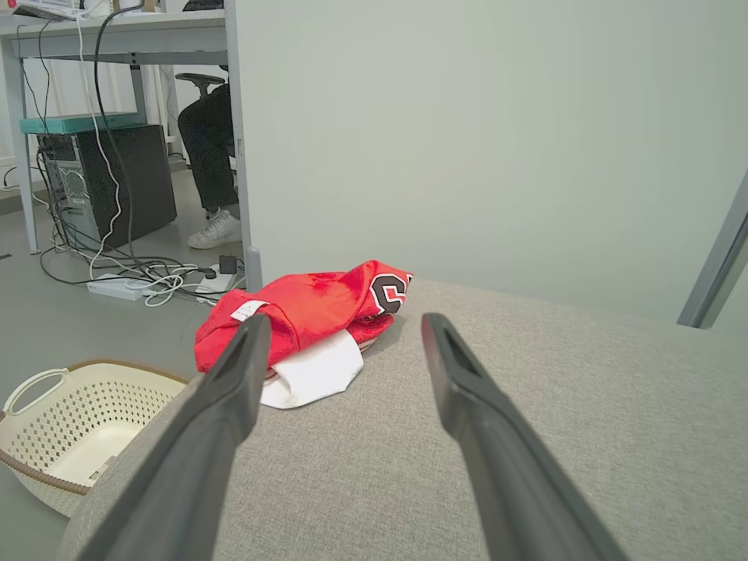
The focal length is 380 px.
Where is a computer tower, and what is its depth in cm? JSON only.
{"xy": [83, 188], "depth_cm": 141.6}
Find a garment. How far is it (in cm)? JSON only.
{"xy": [204, 118], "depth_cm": 147.6}
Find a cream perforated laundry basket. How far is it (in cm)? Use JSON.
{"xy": [59, 437], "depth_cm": 66.4}
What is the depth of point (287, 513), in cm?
24.6
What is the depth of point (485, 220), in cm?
78.3
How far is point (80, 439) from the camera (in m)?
0.694
